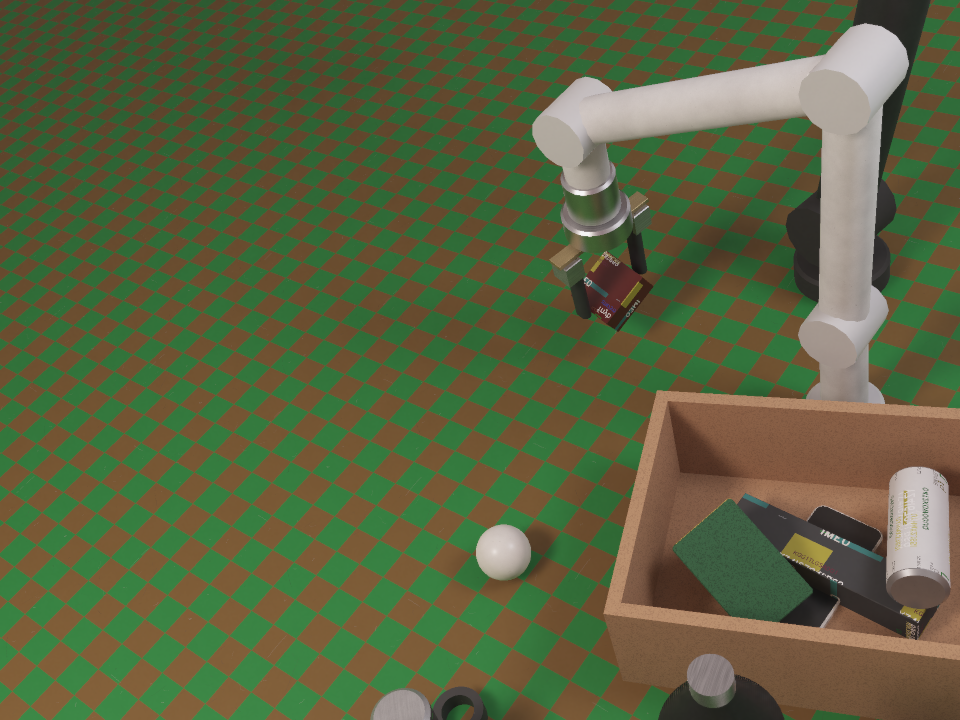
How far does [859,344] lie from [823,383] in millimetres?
93

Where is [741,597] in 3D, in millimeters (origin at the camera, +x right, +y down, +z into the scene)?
(240, 218, 1073)

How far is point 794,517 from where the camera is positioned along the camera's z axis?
1.14 m

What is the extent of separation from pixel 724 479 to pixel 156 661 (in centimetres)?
63.2

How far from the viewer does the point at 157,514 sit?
4.552 ft

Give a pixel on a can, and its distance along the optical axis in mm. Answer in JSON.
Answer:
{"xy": [918, 538], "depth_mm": 1035}

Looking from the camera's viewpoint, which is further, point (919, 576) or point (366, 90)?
point (366, 90)

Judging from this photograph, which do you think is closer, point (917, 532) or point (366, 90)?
point (917, 532)

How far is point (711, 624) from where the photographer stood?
98.8 cm

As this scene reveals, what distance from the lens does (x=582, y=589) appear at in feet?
3.88

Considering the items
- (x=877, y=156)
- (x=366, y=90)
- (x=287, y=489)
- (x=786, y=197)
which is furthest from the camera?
(x=366, y=90)

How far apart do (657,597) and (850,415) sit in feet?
0.84

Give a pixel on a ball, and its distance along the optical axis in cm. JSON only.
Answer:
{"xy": [503, 552], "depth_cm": 117.2}

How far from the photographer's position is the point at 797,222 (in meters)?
1.32

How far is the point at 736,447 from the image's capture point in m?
1.19

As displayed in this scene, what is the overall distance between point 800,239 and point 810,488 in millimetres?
305

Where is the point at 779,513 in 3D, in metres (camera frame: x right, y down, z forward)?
(0.293, 0.150, 1.143)

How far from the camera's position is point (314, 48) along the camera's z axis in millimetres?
2073

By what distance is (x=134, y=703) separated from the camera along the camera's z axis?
3.975 feet
